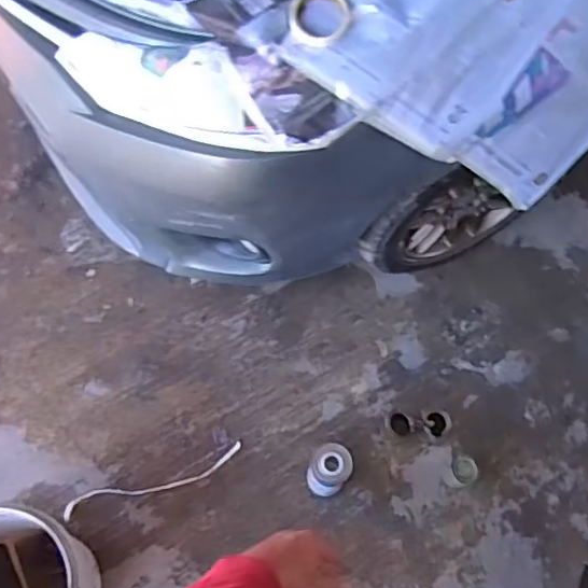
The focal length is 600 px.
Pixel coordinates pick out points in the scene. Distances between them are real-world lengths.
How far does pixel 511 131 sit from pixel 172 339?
3.023 ft

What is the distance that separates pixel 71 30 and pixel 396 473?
1145 millimetres

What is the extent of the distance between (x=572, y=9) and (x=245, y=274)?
2.626 feet

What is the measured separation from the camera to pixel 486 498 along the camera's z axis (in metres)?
1.393

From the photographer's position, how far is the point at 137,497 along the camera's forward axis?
1360 millimetres

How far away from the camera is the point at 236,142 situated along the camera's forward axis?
997mm

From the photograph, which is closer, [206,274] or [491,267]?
[206,274]

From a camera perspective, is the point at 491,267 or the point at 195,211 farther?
the point at 491,267

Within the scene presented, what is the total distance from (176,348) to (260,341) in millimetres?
211

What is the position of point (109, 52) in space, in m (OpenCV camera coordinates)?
(-0.309, -0.405, 1.007)

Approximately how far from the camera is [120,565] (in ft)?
4.237

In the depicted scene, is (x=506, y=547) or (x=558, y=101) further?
(x=506, y=547)

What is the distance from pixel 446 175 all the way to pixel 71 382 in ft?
3.236

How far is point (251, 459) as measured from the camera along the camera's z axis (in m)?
1.426

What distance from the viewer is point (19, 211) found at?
1667 mm

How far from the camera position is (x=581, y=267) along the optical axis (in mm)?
1639

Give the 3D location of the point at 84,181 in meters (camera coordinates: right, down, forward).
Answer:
(-0.436, -0.235, 1.259)

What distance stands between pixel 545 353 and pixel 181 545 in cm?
99.1

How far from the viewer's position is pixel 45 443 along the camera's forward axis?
1398 millimetres

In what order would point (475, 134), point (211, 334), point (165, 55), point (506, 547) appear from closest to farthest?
point (165, 55) < point (475, 134) < point (506, 547) < point (211, 334)

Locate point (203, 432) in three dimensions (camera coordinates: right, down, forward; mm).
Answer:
(-217, 330, 1447)

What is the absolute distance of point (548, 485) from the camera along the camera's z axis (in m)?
1.409

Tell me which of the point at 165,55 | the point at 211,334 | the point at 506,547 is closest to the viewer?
the point at 165,55
